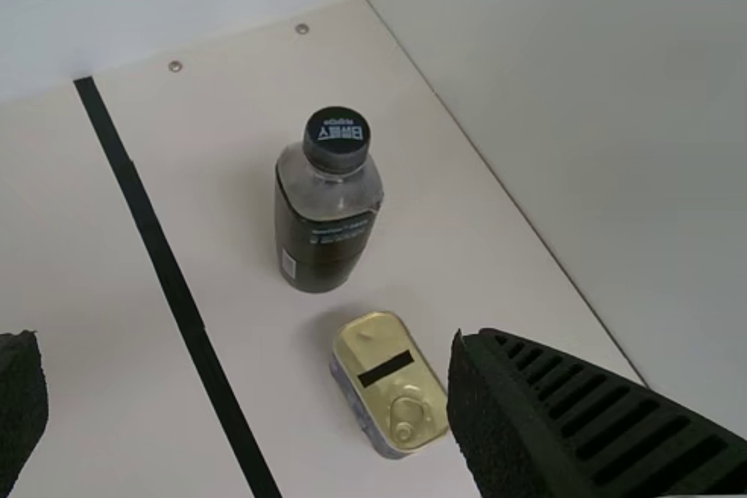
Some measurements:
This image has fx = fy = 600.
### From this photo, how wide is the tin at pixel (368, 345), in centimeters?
6.2 cm

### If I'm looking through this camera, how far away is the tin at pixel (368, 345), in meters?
0.429 m

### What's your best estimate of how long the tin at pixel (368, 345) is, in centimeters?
10.0 cm

